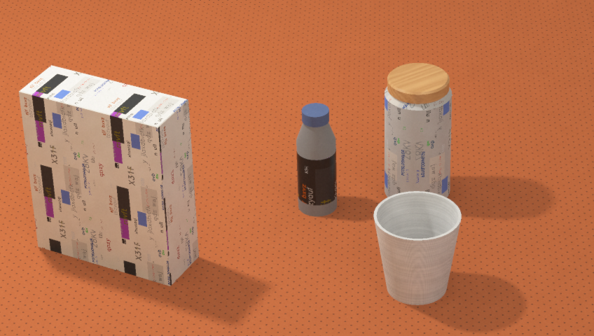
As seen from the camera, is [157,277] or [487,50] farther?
[487,50]

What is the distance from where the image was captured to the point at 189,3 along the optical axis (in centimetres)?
251.7

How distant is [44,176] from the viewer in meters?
1.98

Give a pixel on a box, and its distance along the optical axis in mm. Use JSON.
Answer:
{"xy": [111, 173], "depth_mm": 1933}

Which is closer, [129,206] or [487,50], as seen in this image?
[129,206]

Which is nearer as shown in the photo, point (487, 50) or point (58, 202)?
point (58, 202)

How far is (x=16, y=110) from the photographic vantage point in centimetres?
229.1

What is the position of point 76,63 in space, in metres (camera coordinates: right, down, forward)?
(-0.283, -0.134, 2.388)

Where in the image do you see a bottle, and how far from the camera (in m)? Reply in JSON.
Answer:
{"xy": [316, 162], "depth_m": 2.041}

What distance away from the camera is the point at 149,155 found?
6.211 ft

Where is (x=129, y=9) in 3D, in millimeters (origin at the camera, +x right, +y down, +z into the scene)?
(-226, -214, 2508)

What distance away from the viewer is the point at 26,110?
1.94 meters

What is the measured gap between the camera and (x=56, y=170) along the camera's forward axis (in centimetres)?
196.9

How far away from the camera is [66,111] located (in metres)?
1.92

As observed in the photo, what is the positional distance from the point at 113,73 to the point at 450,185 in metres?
0.49

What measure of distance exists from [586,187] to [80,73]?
591 mm

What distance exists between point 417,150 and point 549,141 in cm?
23.4

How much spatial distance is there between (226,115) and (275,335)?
0.44 metres

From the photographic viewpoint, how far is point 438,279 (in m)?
1.92
